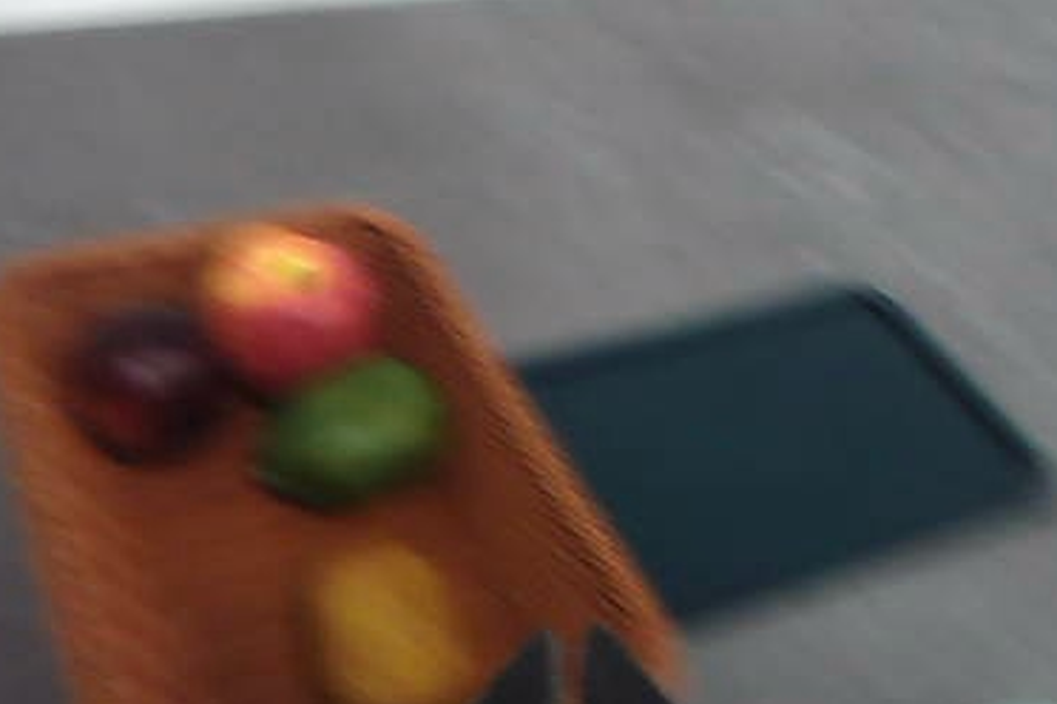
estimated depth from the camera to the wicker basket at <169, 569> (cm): 51.1
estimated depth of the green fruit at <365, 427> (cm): 51.9
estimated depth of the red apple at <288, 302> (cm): 53.9
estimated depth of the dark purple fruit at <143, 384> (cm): 51.5
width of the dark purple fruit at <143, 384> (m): 0.060
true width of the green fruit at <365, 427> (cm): 5.1
